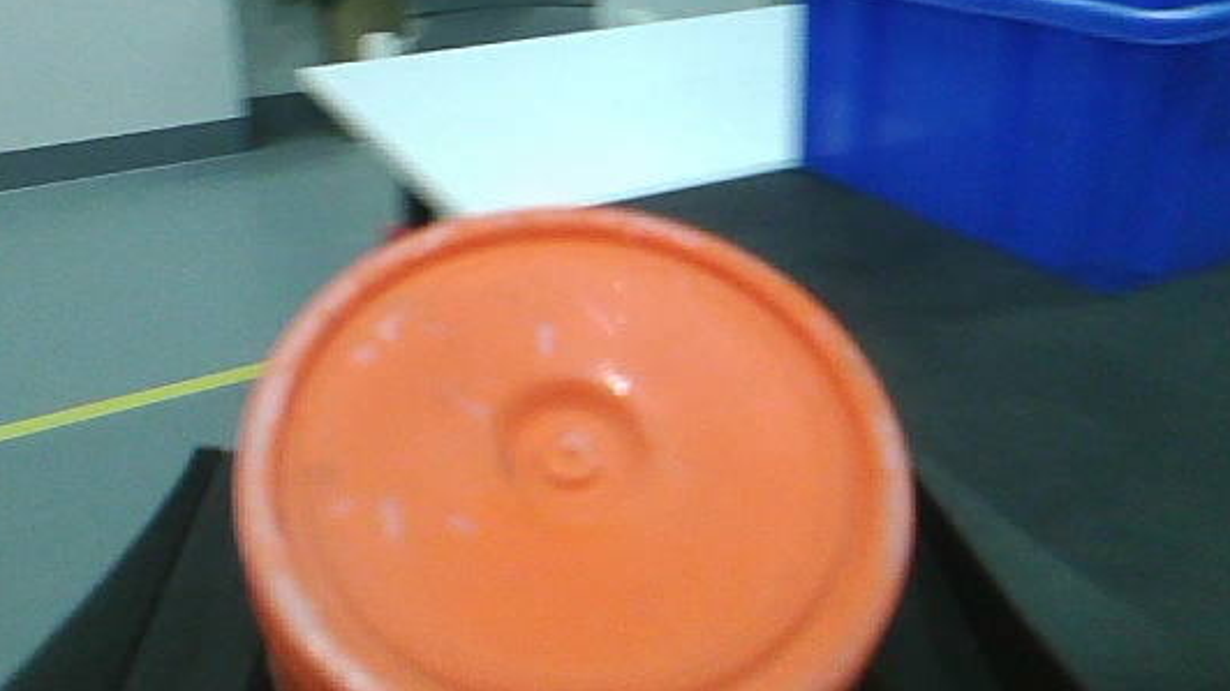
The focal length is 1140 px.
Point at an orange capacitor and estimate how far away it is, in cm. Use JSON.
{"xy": [574, 491], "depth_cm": 8.6}
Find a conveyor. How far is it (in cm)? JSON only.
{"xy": [1090, 433], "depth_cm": 57.5}
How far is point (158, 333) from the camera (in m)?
2.708
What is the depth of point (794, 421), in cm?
9.0
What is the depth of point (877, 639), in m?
0.080
